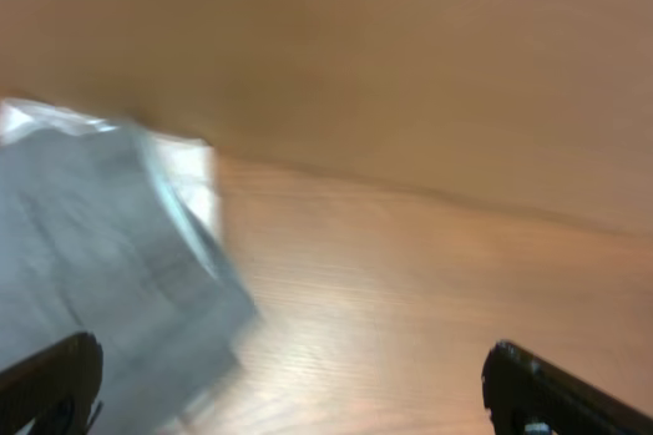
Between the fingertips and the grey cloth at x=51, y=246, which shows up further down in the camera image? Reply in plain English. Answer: The fingertips are further down in the camera image.
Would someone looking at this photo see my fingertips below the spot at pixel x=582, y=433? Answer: No.
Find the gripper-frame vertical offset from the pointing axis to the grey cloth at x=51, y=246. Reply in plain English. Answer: The up/down offset of the grey cloth at x=51, y=246 from the tool axis, in the gripper's frame, is 11 centimeters down.
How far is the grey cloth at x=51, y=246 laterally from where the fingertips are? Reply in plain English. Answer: Taken left-right from the claw, the grey cloth is located 21 centimeters left.
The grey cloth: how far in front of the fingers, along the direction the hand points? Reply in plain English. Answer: The grey cloth lies ahead of the gripper tips, along the gripper axis, by 23 centimeters.
